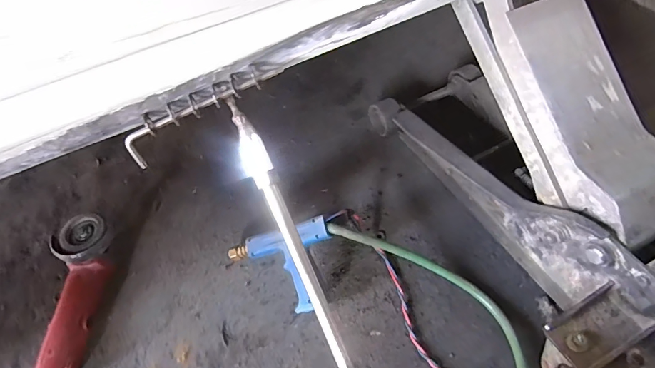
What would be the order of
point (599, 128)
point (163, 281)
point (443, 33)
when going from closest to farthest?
point (599, 128) < point (163, 281) < point (443, 33)

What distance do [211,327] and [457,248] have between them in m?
0.477

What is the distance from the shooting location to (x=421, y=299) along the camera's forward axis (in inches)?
27.94

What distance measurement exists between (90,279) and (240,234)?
268 millimetres

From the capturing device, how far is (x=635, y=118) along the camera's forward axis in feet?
1.991

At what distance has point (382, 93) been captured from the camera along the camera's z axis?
3.466ft

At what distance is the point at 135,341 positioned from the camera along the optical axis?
68.9 cm

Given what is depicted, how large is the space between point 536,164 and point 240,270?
546 millimetres

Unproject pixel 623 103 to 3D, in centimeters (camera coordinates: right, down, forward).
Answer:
(45.2, -12.4, 61.0)

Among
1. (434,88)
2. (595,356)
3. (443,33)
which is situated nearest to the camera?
(595,356)

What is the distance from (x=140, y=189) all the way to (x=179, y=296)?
0.950 ft

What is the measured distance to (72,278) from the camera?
69.1 cm

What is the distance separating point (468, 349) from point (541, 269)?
0.627 feet

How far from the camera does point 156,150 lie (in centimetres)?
98.3

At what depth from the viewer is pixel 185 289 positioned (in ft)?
2.435

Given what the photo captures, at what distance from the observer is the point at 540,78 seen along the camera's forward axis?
57.8 centimetres

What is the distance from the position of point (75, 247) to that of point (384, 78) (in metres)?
0.817

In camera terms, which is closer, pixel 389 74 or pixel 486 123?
pixel 486 123

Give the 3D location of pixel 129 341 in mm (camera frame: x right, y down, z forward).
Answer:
(-342, 273, 690)

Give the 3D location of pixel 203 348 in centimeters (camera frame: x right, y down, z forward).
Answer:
(-20.9, 27.8, 67.6)

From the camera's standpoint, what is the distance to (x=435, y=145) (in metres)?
0.783

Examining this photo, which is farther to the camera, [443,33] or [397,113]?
[443,33]

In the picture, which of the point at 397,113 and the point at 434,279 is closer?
the point at 434,279
